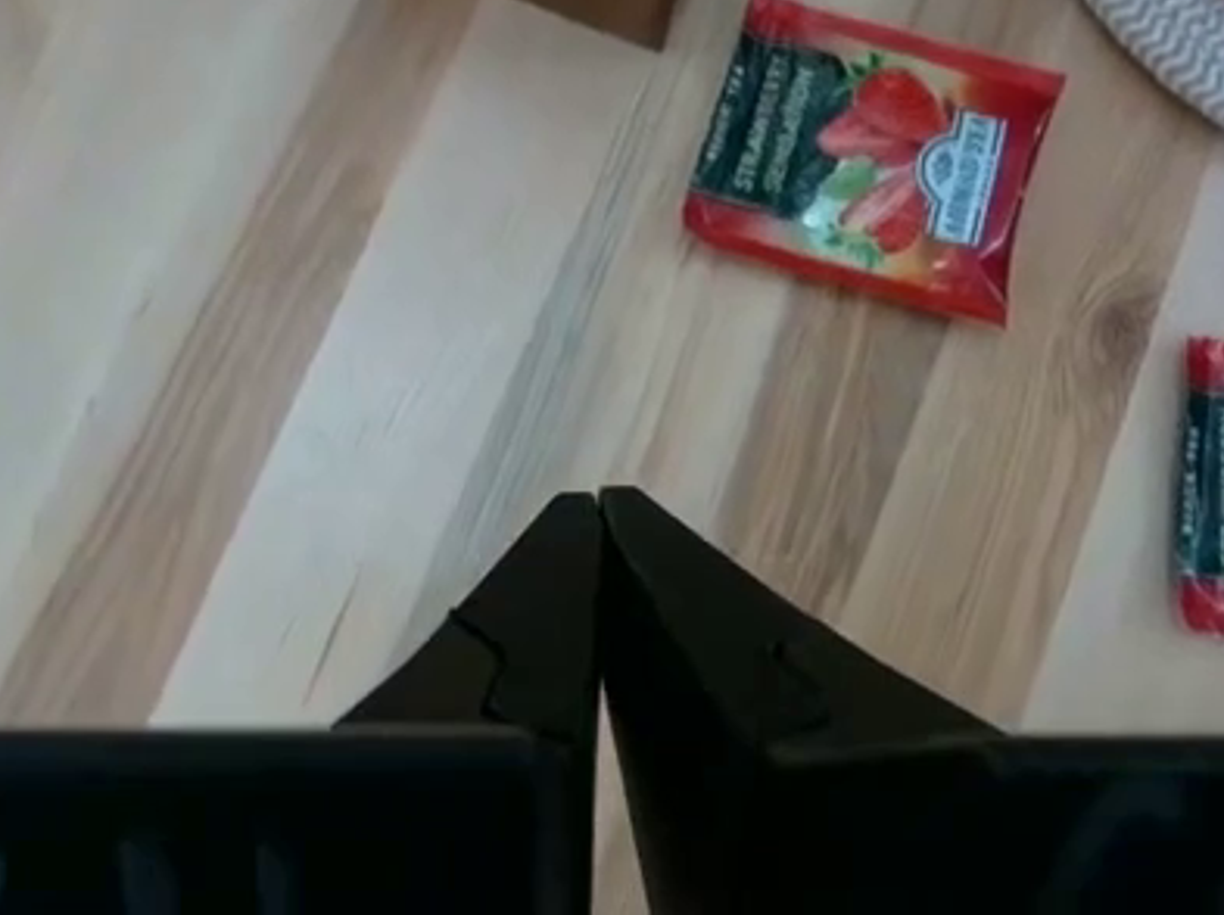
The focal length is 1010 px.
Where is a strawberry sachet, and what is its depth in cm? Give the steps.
Pixel: (873, 138)
Endpoints: (714, 113), (1020, 201)
Size in the image = sqrt((1020 - 714)**2 + (201 - 113)**2) = 318 px
Real size ~ 7.1 cm
Distance = focal length * real size / size in the image = 1010 * 7.1 / 318 = 22.6 cm
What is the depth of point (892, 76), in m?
0.235
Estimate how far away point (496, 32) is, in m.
0.244
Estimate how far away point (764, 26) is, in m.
0.239
